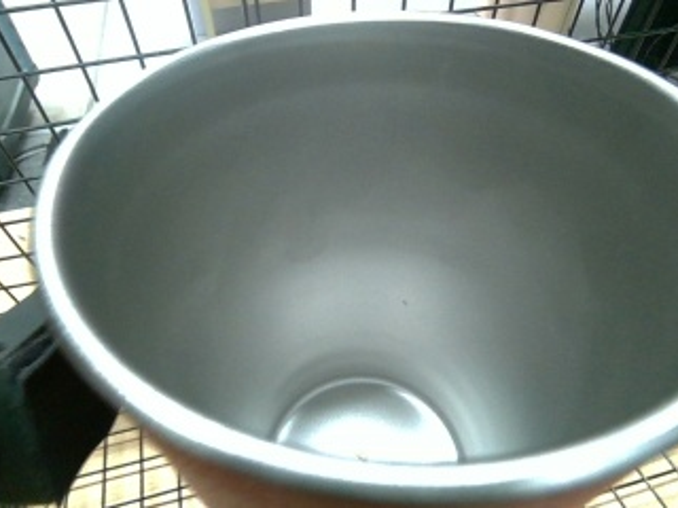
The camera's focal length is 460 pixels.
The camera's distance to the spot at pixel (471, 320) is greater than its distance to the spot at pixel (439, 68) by 2.1 cm.
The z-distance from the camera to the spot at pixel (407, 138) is 10.1 cm.
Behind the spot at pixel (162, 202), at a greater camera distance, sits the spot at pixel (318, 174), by 2.5 cm.
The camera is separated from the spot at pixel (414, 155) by 10.2 cm.
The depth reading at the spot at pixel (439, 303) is 10.6 cm.
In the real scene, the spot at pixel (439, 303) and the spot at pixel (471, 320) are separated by 1.1 cm, point to point.
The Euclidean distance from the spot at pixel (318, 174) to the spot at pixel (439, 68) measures 3.4 cm.
